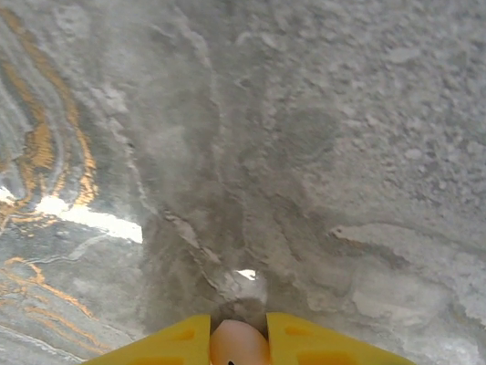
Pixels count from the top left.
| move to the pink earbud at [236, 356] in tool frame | 0.1 cm to the left, 0.1 cm down, 0.7 cm back. |
